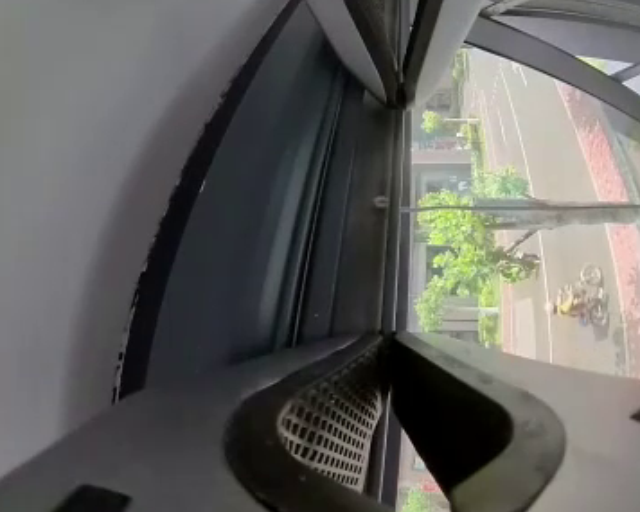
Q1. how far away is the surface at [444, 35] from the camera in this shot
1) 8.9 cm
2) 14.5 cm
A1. 1)

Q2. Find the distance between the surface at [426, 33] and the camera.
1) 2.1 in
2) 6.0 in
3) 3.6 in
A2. 3)

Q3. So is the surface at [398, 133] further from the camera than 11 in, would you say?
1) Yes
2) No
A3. 2)

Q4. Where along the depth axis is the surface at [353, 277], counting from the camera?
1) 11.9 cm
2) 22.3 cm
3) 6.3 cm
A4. 1)

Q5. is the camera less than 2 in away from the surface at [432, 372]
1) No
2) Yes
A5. 1)

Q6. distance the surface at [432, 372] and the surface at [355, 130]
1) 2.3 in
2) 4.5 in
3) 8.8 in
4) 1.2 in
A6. 2)

